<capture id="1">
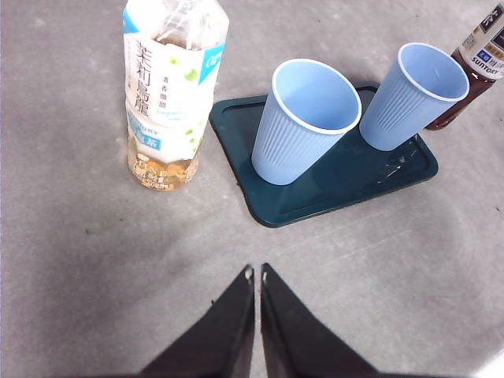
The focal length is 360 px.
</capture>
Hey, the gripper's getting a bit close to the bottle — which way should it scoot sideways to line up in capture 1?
right
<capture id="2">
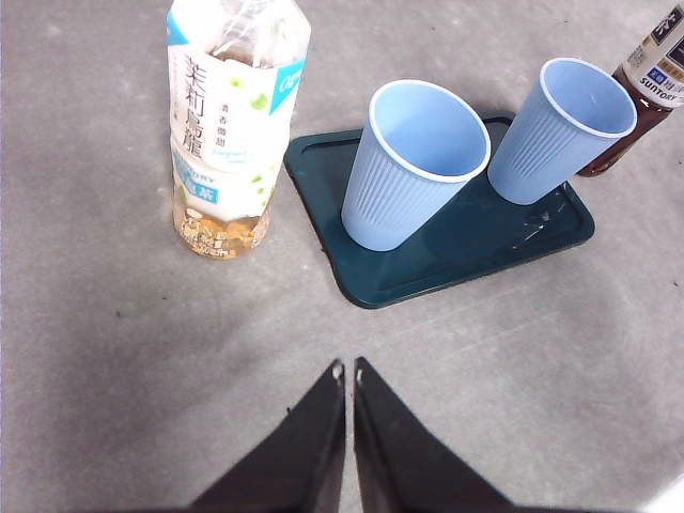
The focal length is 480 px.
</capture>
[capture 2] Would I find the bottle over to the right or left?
right
